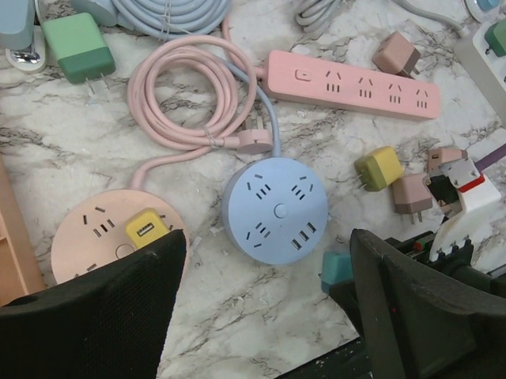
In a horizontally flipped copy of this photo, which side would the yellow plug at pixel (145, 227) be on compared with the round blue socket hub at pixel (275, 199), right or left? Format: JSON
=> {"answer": "right"}
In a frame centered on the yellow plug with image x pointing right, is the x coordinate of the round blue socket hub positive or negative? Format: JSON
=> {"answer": "positive"}
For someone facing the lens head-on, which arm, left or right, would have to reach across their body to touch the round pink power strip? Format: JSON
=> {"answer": "left"}
